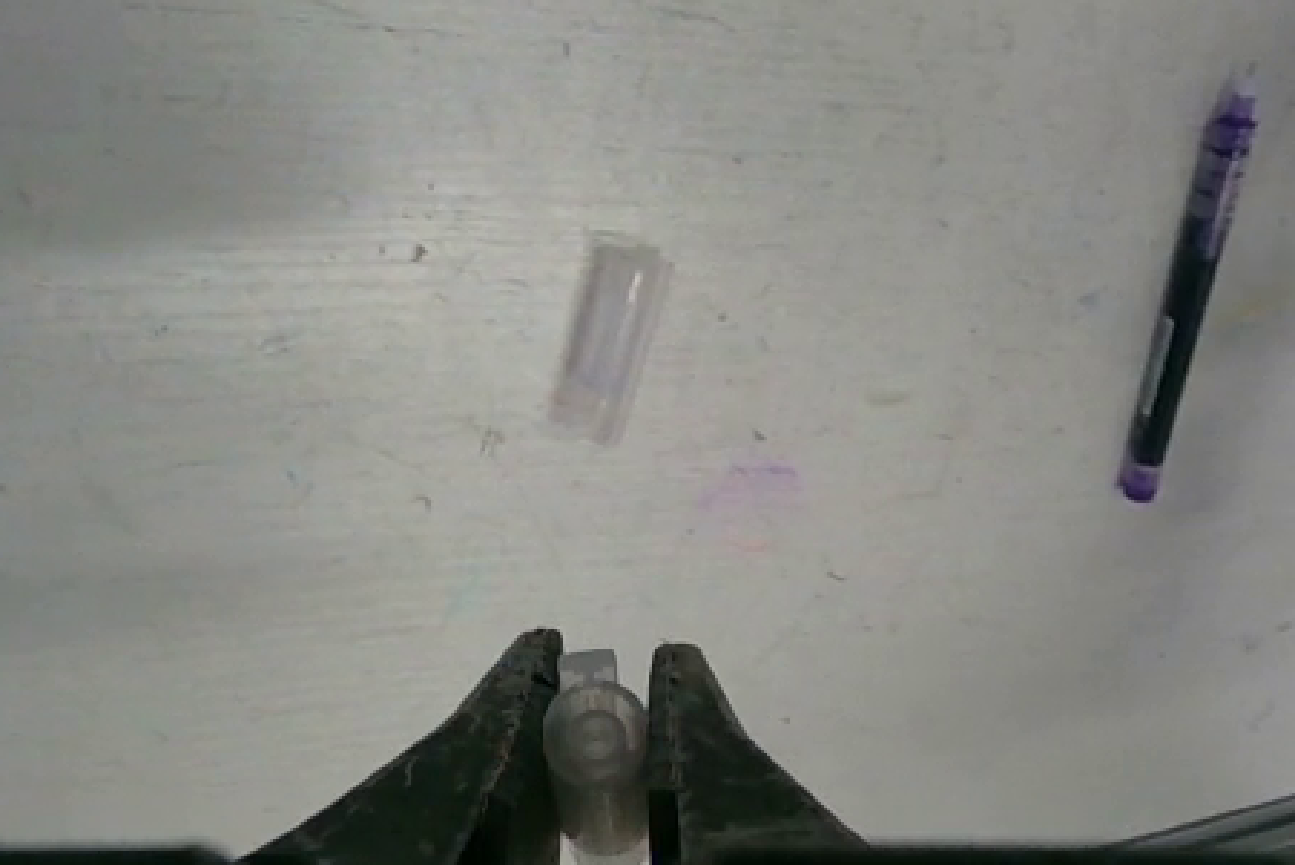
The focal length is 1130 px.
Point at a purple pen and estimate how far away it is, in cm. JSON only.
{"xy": [1233, 125], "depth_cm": 26.9}
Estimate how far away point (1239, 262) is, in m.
0.30
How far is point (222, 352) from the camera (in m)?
0.21
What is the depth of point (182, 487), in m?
0.22
